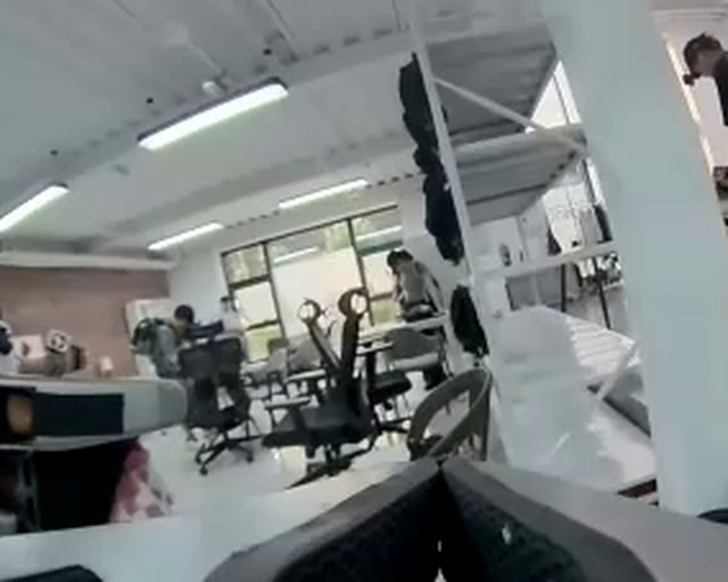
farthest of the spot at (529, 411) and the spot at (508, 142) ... spot at (529, 411)
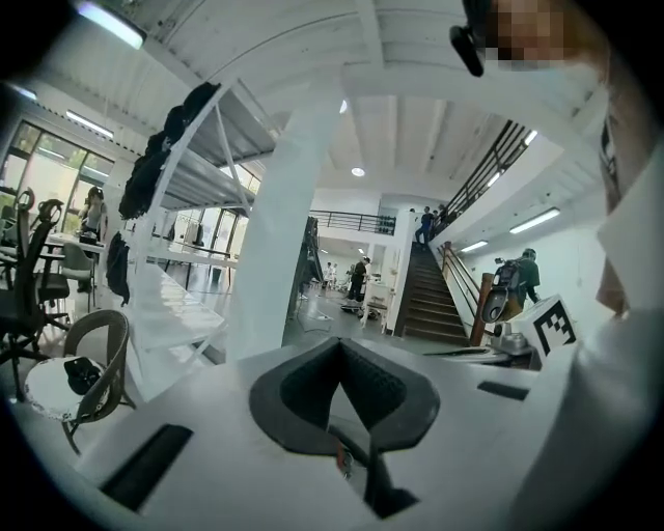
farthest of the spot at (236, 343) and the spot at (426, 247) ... spot at (426, 247)
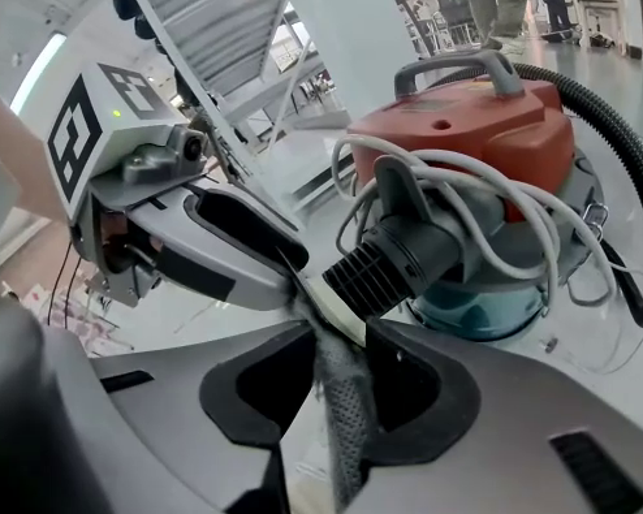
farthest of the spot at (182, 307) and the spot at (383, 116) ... spot at (182, 307)
